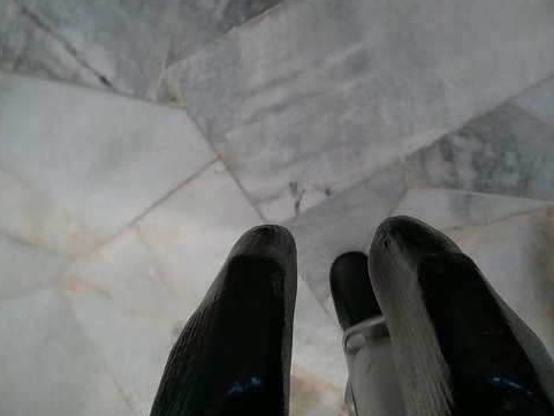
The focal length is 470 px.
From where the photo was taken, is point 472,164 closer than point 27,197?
Yes

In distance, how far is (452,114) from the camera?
2.121ft

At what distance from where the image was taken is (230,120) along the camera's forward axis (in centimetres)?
69.4

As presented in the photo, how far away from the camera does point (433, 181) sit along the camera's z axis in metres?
0.647

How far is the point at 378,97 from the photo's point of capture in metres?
0.662

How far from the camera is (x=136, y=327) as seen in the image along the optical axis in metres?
0.706

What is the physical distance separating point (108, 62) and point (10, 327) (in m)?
0.436

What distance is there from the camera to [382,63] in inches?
26.11

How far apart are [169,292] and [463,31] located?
1.856 ft

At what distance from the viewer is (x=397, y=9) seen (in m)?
0.663

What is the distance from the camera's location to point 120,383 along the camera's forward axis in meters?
0.707

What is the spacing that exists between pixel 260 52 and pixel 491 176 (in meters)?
0.375

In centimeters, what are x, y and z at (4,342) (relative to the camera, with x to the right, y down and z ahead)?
(-42.1, 20.9, 74.5)

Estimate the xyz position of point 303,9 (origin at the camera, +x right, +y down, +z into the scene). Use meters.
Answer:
(0.039, -0.291, 0.684)

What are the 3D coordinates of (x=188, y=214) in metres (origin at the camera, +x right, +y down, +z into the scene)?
(-0.130, 0.010, 0.699)

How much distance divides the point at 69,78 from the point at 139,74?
0.385 ft

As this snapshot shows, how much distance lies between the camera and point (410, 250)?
0.267ft

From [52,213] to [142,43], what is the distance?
29.6 centimetres

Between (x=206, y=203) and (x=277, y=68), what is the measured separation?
22.3 cm
